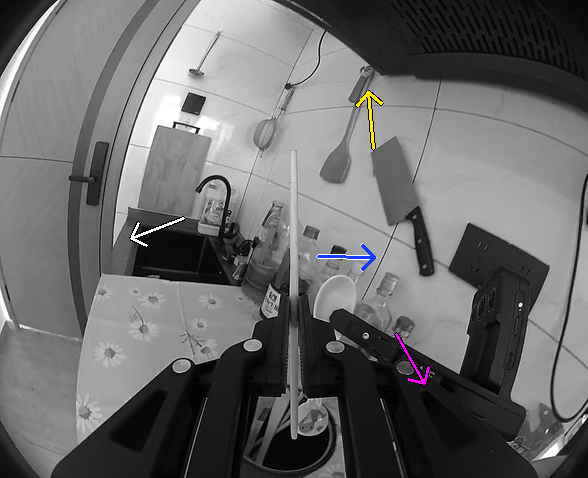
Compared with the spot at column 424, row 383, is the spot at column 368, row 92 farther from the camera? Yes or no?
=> Yes.
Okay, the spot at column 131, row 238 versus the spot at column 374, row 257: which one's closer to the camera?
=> spot at column 374, row 257
